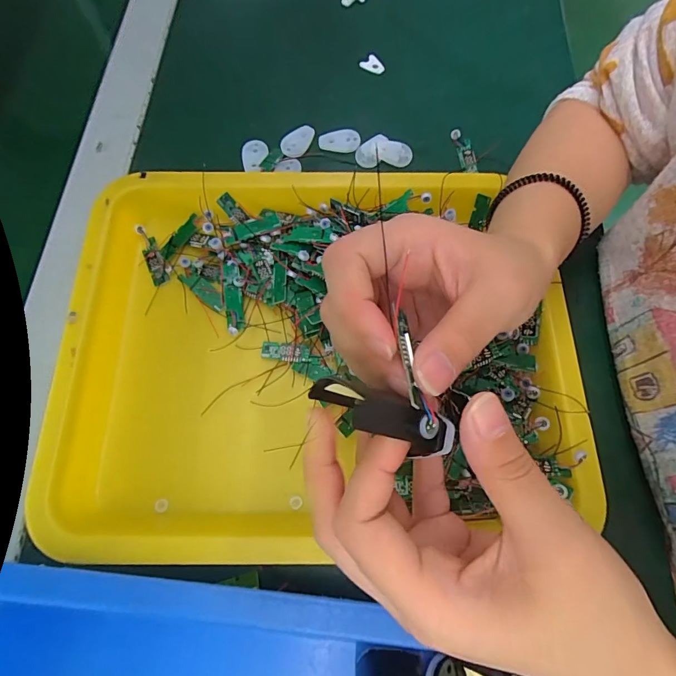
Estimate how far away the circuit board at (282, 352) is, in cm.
28.6
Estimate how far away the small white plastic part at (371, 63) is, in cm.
38.9
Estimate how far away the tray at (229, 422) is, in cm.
27.4
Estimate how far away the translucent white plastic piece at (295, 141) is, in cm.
35.6
